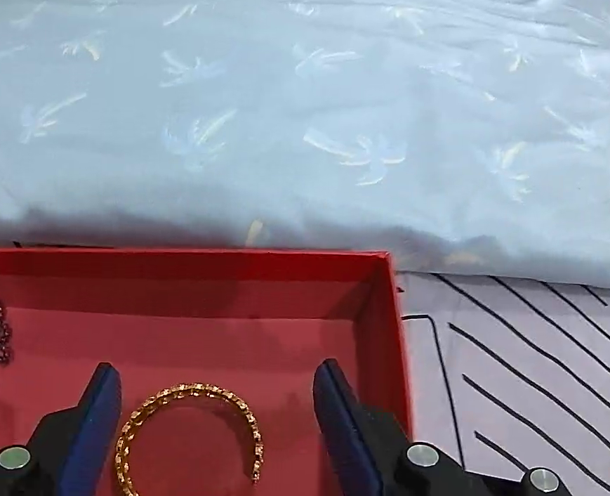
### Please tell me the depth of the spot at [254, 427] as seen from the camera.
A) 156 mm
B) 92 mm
A

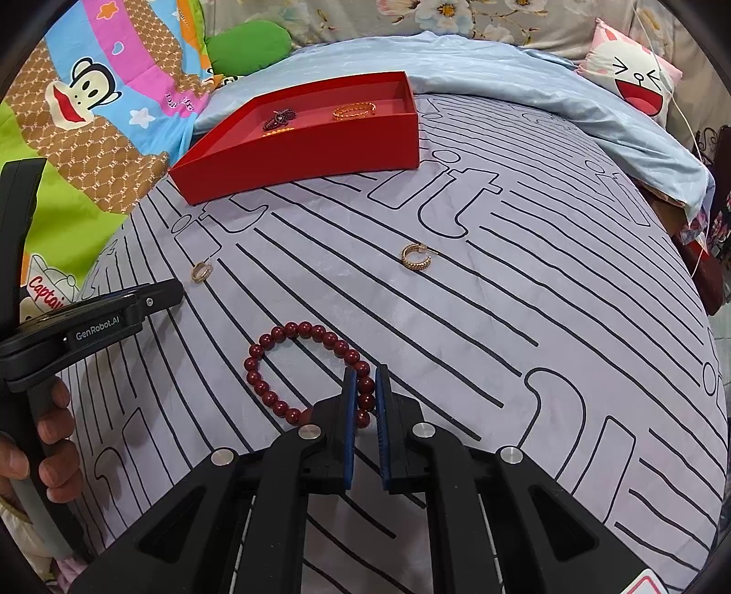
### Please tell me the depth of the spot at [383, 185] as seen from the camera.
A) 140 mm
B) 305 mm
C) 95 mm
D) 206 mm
D

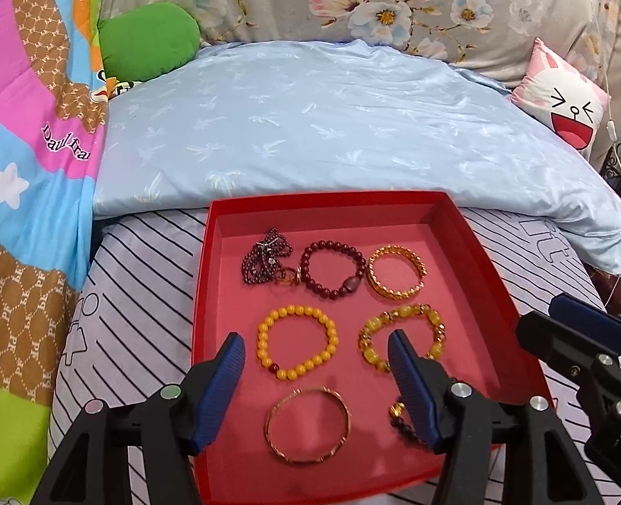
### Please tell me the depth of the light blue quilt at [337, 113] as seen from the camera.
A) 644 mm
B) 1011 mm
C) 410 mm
C

